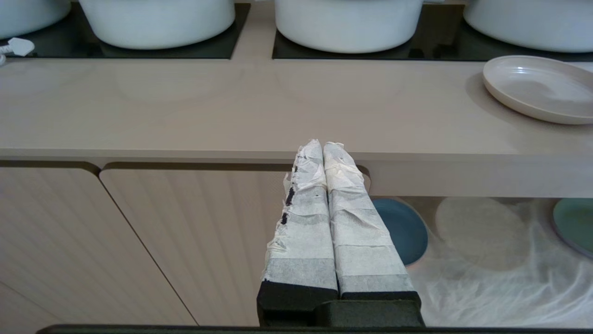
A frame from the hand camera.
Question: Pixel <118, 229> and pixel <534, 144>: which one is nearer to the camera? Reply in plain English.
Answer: That would be pixel <534, 144>.

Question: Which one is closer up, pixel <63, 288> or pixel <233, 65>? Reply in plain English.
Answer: It looks like pixel <233, 65> is nearer.

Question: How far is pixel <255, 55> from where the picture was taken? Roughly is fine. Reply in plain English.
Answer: Pixel <255, 55> sits about 602mm away.

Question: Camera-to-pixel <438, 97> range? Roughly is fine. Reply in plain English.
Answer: Its depth is about 497mm.

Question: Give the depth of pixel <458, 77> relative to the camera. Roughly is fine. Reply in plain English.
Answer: That's 542mm.

